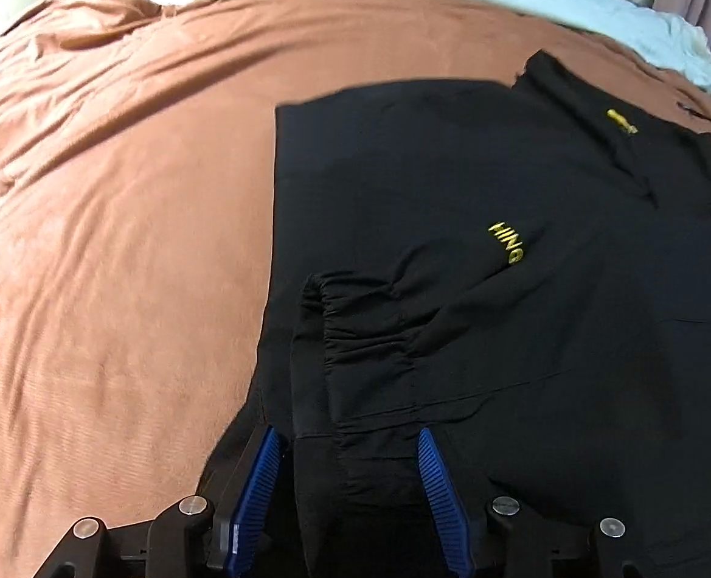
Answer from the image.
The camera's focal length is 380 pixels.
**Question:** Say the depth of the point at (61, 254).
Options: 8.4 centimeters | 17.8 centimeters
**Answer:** 17.8 centimeters

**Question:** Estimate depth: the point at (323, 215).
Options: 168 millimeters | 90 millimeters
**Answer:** 168 millimeters

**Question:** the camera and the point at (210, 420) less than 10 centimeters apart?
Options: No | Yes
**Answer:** No

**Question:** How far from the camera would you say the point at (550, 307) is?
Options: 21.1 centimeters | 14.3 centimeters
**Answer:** 14.3 centimeters

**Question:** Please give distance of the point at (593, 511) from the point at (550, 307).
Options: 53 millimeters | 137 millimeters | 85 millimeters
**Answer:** 85 millimeters

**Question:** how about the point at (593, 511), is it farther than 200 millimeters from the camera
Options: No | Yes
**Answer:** No

